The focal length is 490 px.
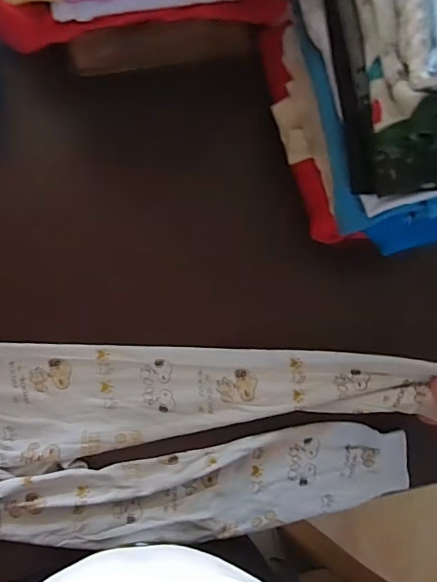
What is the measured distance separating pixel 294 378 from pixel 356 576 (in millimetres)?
760

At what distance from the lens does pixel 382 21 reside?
0.494m

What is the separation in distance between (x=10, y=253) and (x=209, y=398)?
1.391ft

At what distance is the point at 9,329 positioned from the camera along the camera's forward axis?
0.801 metres

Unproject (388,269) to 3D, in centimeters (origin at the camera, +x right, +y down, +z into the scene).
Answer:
(28.2, -2.5, 88.0)

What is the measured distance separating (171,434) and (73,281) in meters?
0.406

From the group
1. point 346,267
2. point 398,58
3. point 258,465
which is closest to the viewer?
point 398,58

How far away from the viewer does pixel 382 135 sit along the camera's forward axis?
521 mm

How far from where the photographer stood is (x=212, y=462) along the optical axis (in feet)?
1.988

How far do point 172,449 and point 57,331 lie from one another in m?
0.383

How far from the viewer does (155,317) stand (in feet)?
3.195

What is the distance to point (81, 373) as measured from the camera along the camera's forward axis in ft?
2.012

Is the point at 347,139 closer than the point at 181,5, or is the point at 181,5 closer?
the point at 347,139

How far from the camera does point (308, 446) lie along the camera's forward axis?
644 millimetres

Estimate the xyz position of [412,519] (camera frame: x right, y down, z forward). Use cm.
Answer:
(61.1, 74.2, 153.3)

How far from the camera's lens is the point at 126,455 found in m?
0.598

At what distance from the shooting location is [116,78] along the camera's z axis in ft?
2.743

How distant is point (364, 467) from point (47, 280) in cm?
59.8

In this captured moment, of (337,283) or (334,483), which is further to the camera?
(337,283)

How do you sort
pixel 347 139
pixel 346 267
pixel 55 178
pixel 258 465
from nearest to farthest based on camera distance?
1. pixel 347 139
2. pixel 258 465
3. pixel 55 178
4. pixel 346 267

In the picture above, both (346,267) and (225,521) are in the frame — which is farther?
(346,267)

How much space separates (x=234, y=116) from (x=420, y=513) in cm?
132.7

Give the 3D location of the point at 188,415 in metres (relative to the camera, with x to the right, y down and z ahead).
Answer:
(-0.042, 0.167, 0.616)
